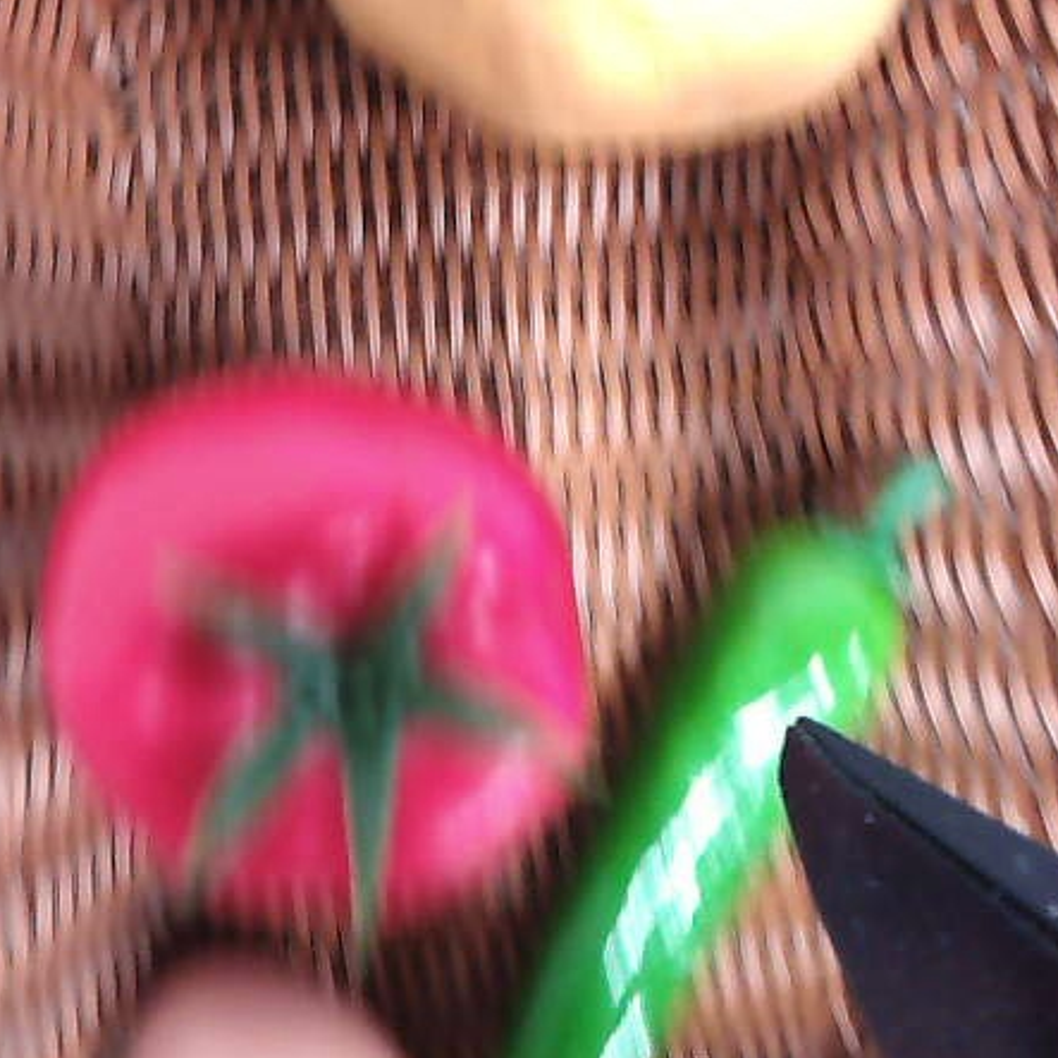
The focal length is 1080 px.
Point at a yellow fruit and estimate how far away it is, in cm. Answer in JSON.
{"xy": [619, 15], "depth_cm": 15.7}
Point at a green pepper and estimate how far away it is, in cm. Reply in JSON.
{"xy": [727, 791], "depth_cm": 18.6}
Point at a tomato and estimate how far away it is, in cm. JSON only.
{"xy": [321, 648], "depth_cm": 14.4}
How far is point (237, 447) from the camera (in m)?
0.145
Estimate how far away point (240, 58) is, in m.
0.213
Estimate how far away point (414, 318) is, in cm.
21.4
